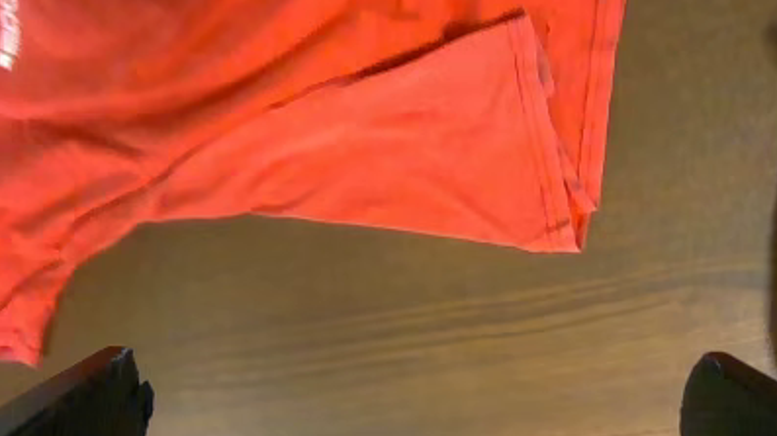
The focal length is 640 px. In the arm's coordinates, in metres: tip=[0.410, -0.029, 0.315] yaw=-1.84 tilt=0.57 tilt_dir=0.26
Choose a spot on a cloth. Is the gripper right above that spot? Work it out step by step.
Cloth: pixel (276, 8)
Where the gripper would land: (571, 233)
Gap right in the image ≈ -0.202 m
Gap up in the image ≈ 0.155 m
Image right, in the arm's axes = (cos(yaw), sin(yaw)) = (cos(-1.84), sin(-1.84)) = (-0.266, -0.964)
Image up, in the arm's axes = (-sin(yaw), cos(yaw)) = (0.964, -0.266)
Move = gap right × image right + gap up × image up = -0.202 × (-0.266, -0.964) + 0.155 × (0.964, -0.266) = (0.203, 0.153) m
New position = tip + move = (0.410, -0.029) + (0.203, 0.153) = (0.613, 0.124) m
Length of the move = √(0.203² + 0.153²) = 0.254 m
Lined up (within 0.02 m)? 0.254 ≥ 0.02, so no
